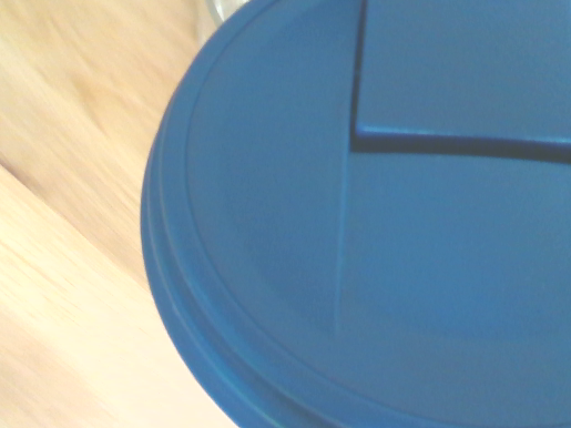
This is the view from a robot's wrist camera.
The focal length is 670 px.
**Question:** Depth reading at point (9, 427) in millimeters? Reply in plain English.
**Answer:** 381 mm from the camera.

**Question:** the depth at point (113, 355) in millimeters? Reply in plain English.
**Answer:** I'd say 392 mm.

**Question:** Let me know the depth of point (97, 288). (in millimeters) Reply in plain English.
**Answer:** The camera is 388 mm from point (97, 288).

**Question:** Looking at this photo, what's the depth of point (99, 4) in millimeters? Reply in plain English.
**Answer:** Maybe 379 mm.

